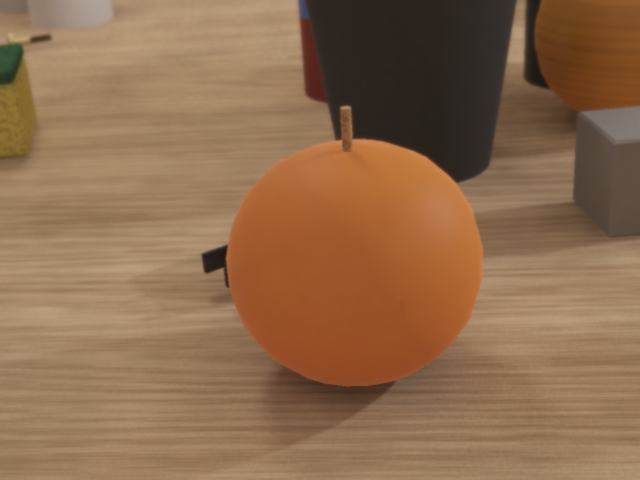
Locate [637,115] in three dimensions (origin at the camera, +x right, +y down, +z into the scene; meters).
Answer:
(0.103, -0.040, 0.300)

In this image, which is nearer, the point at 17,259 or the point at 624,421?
the point at 624,421

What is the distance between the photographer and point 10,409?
22.7cm

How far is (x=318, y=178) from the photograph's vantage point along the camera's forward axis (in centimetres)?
20.4

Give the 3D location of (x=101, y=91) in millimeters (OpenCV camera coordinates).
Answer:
(-119, -81, 502)

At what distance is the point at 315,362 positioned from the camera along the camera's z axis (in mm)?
206

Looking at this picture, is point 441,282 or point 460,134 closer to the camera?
point 441,282

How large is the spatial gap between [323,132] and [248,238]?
20.9 centimetres

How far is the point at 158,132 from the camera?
16.81 inches

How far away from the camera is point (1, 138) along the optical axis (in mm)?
401

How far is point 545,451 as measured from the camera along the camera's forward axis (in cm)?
19.9

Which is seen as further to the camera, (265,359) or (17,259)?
(17,259)

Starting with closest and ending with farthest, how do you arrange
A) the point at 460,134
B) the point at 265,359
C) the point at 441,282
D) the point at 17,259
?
1. the point at 441,282
2. the point at 265,359
3. the point at 17,259
4. the point at 460,134

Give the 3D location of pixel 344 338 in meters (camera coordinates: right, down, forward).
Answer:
(0.005, 0.021, 0.199)

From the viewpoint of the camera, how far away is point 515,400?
0.710 feet

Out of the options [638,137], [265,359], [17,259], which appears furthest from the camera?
[17,259]

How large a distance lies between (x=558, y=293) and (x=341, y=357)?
0.286 ft

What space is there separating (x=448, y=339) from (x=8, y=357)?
12.1 cm

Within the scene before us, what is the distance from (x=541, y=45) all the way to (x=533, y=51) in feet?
0.227

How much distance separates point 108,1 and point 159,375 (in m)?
0.514

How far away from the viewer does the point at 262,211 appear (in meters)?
0.206

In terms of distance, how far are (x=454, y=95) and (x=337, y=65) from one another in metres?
0.043

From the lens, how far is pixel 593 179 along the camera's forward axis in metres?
0.299
